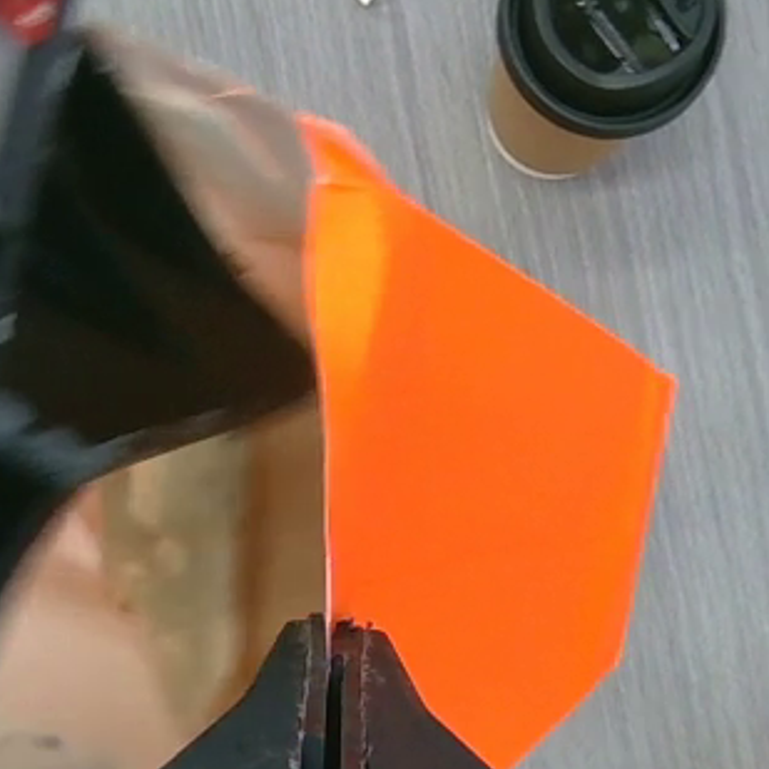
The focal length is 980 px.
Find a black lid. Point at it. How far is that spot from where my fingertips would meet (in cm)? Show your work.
Where the fingertips would meet: at (341, 649), depth ≈ 14.9 cm
Black lid: at (613, 21), depth ≈ 36.3 cm
Ahead = object depth - fingertip depth = 36.3 - 14.9 = 21.4 cm
Right of the fingertips ≈ 9.8 cm
Down from the fingertips ≈ -21.0 cm
Distance = √(ahead² + right² + down²) = √(21.4² + 9.8² + (-21.0)²) = 31.5 cm
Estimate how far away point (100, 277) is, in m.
0.148
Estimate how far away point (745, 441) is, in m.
0.475
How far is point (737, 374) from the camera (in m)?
0.474
